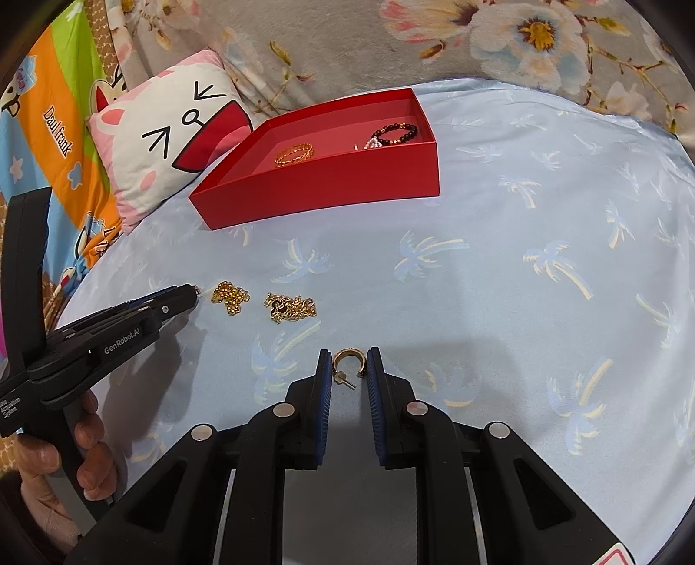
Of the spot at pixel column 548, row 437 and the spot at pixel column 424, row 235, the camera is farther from the spot at pixel column 424, row 235.
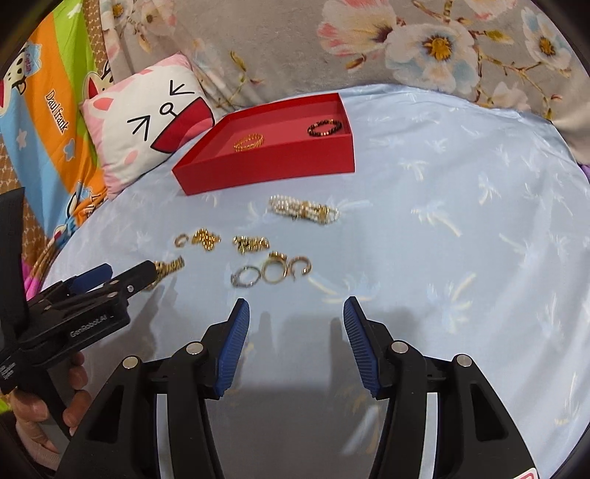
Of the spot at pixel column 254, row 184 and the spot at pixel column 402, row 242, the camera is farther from the spot at pixel column 254, row 184.
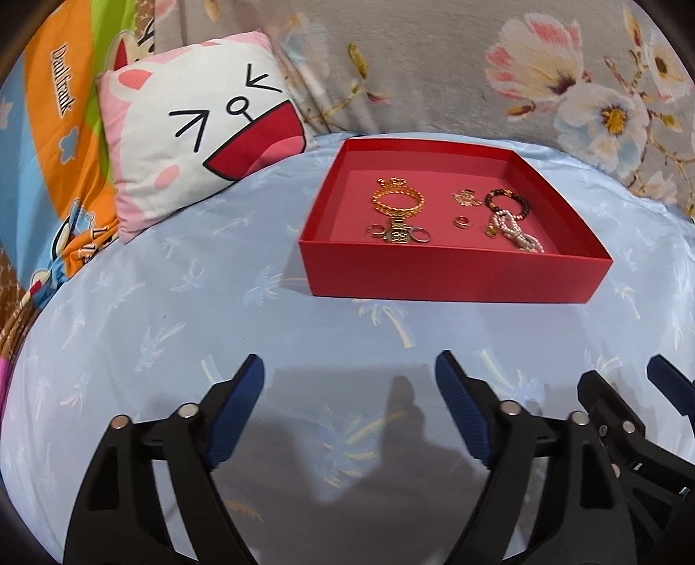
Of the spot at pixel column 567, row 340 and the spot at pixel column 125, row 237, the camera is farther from the spot at pixel column 125, row 237.
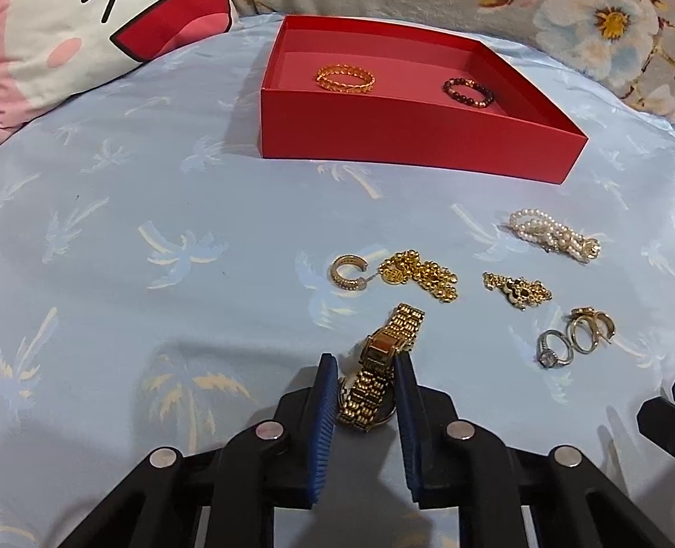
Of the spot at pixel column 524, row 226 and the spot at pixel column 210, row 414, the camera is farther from the spot at pixel column 524, row 226.
